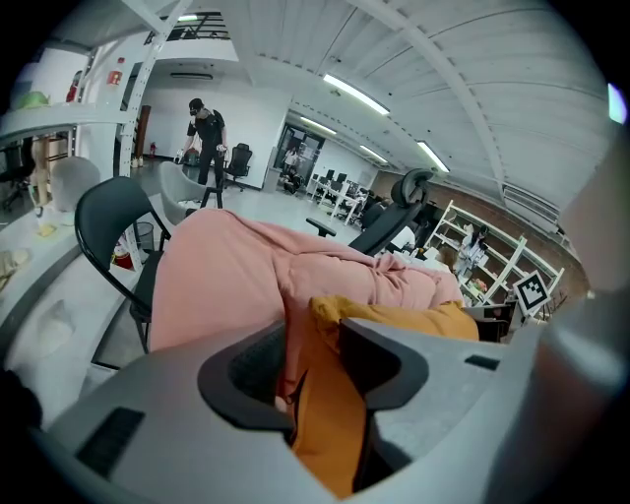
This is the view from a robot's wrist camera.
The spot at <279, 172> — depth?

3.99 m

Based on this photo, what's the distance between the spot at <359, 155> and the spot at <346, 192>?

2.23 m

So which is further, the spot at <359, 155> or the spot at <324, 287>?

the spot at <359, 155>

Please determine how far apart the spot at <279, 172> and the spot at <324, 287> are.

4.54 m

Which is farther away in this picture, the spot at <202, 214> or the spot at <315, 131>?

the spot at <315, 131>

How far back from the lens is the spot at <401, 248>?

2.73 m

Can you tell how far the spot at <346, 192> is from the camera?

3.75 m

